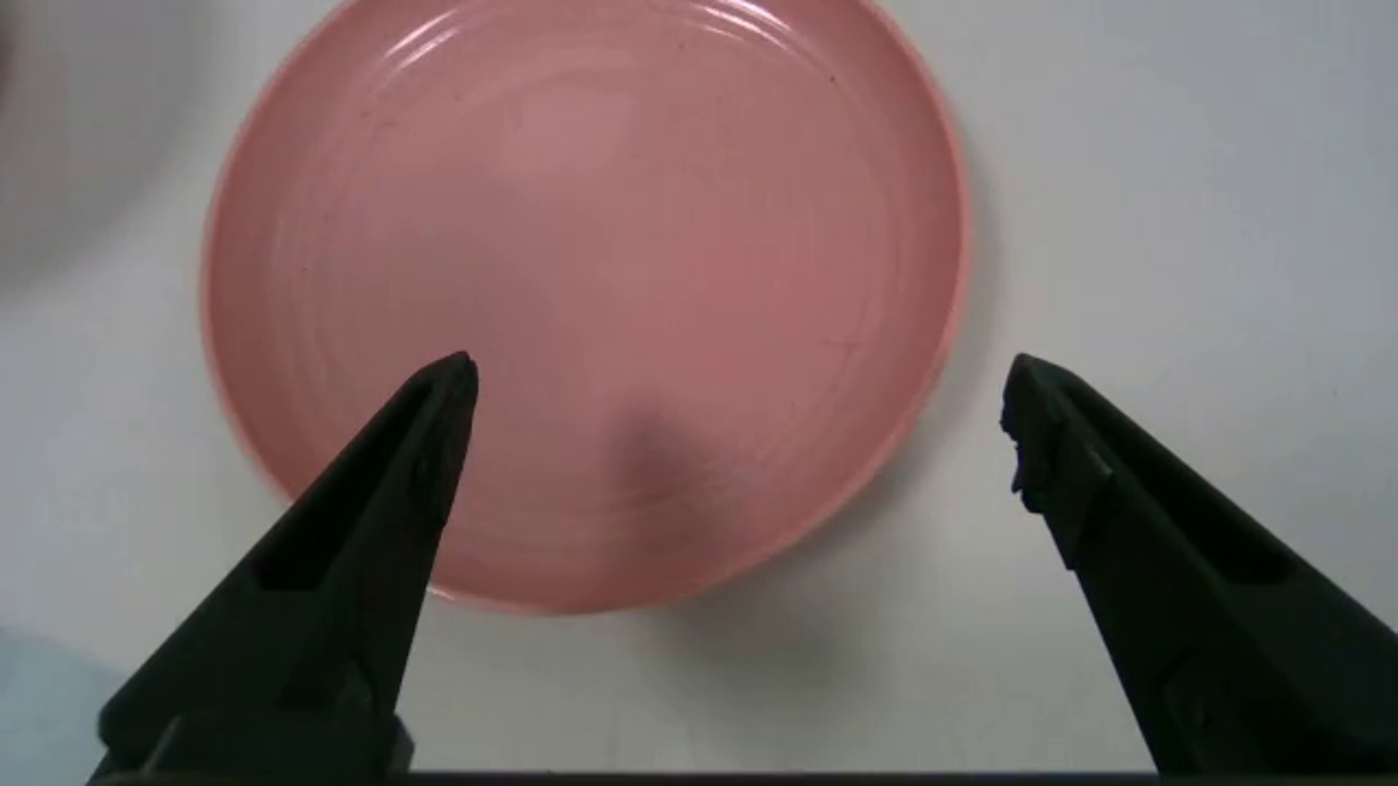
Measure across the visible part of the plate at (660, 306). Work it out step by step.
Real size ~ 16.4 cm
Opposite edges: (204, 306), (960, 306)
Size in the image = 960 - 204 = 756 px
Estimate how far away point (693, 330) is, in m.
0.17
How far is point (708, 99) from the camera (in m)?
0.18
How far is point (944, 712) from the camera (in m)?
0.14
